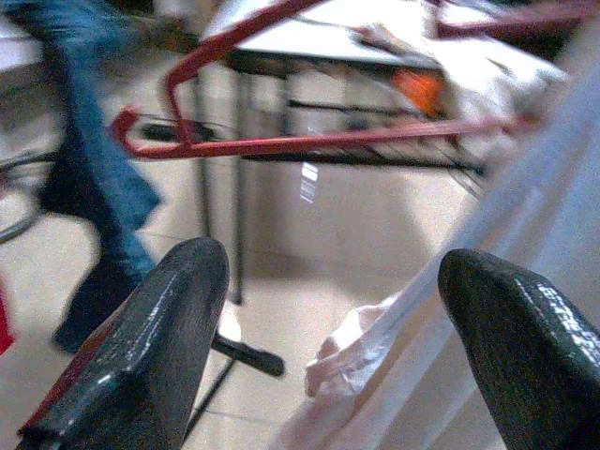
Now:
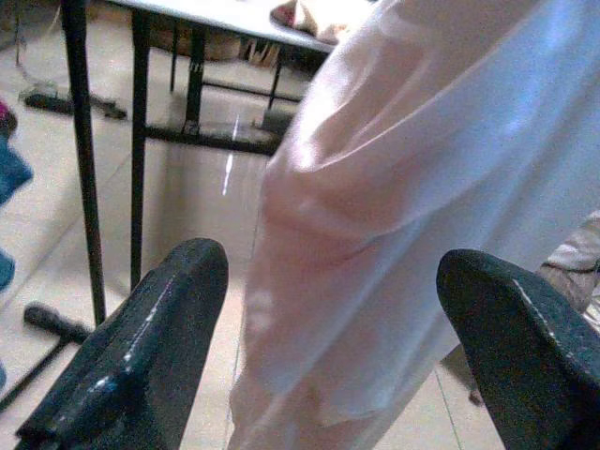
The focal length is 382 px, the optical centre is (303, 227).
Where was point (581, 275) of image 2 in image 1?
out of view
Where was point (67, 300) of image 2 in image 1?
hidden
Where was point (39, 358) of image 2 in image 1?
hidden
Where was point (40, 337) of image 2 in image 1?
hidden
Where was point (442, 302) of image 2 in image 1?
on the gripper
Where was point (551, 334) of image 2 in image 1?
on the gripper
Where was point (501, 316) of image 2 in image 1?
on the gripper
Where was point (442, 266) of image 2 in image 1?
on the gripper
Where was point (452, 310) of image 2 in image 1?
on the gripper
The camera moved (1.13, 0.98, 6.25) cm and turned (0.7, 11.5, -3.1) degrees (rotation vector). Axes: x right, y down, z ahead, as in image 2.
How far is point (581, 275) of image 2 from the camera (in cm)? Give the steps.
Same point in image 1: out of view, so can't triangulate
Depth ≈ 82.6 cm
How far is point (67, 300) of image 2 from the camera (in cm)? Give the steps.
Same point in image 1: hidden, so can't triangulate
Depth ≈ 87.2 cm
